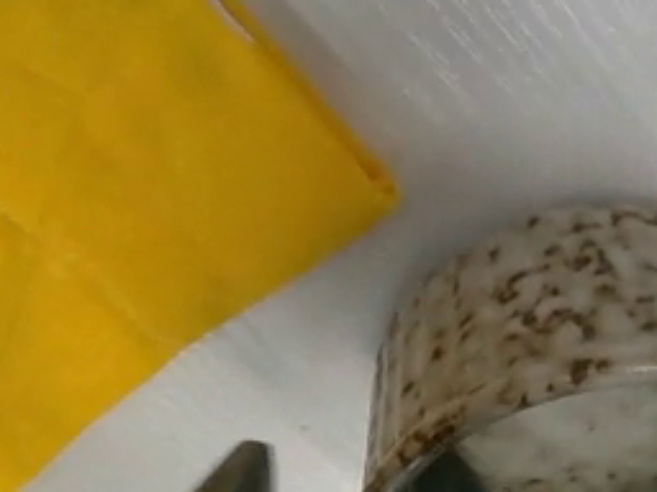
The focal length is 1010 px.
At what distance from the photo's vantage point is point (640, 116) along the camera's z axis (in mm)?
131

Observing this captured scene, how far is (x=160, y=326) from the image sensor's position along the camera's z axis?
0.502 ft

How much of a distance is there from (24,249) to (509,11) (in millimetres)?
75

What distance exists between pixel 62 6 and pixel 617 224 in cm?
7.5

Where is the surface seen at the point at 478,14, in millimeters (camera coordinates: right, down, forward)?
(18, -28, 124)

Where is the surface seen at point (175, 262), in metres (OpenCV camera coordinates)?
(-0.022, 0.003, 0.146)

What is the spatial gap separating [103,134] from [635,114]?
6.9cm

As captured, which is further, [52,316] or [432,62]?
[52,316]

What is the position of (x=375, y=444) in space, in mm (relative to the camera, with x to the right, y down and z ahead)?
(6, 26, 132)

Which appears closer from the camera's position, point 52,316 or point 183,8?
point 183,8

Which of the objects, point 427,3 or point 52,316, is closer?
point 427,3

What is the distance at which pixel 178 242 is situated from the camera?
0.14 m

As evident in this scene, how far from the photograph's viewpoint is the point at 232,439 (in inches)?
6.60

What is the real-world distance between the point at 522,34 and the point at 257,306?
0.182 feet

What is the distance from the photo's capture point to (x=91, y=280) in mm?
149

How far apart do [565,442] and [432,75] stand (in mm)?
64

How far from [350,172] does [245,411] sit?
0.05 meters

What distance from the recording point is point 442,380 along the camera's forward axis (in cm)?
12.1

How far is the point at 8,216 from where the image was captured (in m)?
0.14

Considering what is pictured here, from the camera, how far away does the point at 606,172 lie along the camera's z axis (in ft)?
0.45

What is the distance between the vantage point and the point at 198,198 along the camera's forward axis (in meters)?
0.14
